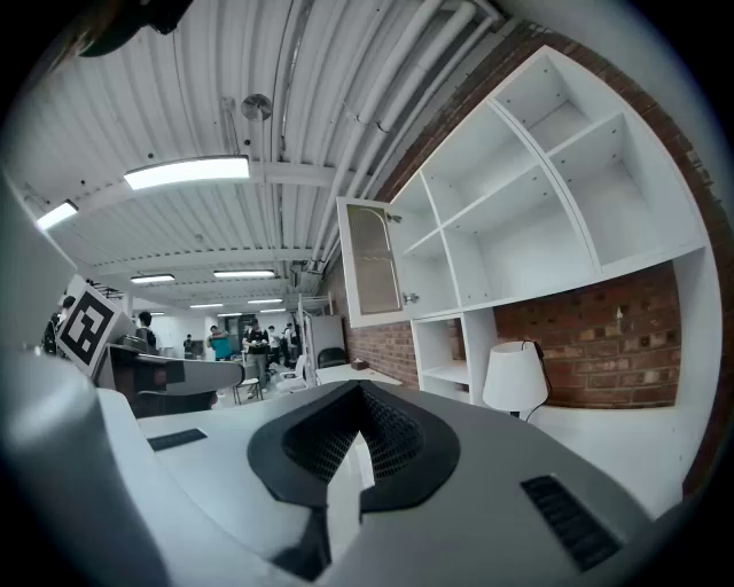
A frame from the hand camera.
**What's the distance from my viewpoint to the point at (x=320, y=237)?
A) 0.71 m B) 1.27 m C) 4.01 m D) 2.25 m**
D

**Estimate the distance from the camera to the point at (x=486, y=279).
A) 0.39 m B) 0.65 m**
B

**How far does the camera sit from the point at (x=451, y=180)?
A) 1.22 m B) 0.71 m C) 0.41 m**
B

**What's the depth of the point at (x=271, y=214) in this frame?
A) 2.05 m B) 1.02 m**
A

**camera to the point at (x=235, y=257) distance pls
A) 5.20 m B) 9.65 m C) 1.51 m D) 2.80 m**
D

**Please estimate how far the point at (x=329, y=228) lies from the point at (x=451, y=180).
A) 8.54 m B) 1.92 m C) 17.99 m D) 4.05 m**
B

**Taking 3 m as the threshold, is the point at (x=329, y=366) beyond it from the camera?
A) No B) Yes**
A

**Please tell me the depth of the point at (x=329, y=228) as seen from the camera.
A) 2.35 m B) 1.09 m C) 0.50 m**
A

